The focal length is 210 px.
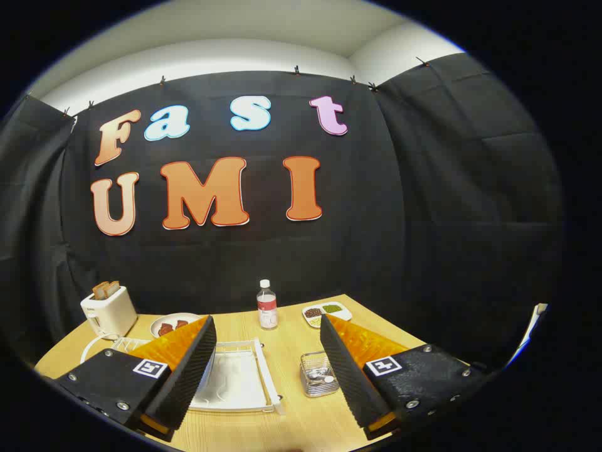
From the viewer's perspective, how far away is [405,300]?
0.890m

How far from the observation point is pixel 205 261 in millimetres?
715

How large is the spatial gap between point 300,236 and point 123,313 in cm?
73.9

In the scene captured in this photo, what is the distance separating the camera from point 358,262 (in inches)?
35.48

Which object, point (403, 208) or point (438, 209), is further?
point (403, 208)

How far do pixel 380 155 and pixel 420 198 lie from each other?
29.7cm

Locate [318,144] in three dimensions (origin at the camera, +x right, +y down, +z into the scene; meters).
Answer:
(0.087, -0.408, 0.832)

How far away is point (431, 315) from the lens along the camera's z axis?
2.514 feet

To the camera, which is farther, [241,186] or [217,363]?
[241,186]

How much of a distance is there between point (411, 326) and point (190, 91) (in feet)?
5.620

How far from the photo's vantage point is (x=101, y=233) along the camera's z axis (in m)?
0.564

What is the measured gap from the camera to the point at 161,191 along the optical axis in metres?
0.652

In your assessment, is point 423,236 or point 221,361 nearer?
point 221,361

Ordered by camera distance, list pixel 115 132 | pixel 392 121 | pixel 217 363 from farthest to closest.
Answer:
pixel 392 121, pixel 115 132, pixel 217 363

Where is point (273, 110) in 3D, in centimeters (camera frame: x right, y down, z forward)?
(-9.5, -59.0, 77.0)

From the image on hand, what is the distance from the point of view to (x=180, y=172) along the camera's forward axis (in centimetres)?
67.0

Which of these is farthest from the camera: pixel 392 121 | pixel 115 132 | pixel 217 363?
pixel 392 121

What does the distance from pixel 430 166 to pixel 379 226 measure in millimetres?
422

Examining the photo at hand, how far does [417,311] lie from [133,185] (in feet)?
4.788

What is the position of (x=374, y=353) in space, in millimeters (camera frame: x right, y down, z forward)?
(42, 73, 81)

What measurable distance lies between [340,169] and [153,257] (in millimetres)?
894

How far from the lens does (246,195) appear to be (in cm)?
75.1

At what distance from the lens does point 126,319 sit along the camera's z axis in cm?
42.1
